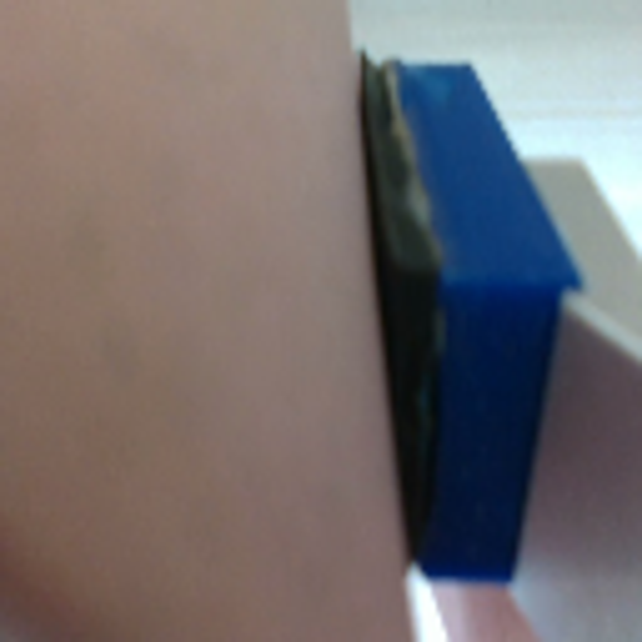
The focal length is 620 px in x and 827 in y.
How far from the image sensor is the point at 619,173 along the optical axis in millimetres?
152

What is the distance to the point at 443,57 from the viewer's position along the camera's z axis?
0.442 ft

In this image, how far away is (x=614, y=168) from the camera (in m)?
0.151

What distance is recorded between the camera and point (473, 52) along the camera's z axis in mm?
135

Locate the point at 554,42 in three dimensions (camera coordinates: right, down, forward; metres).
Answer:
(0.050, -0.045, 0.136)

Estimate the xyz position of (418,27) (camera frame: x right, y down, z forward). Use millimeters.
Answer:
(20, -46, 131)

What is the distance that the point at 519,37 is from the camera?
134 mm

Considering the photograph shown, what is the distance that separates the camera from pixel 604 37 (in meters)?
0.136

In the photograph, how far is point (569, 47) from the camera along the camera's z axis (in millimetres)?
136

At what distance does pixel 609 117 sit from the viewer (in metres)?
0.145

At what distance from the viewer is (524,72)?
0.453ft
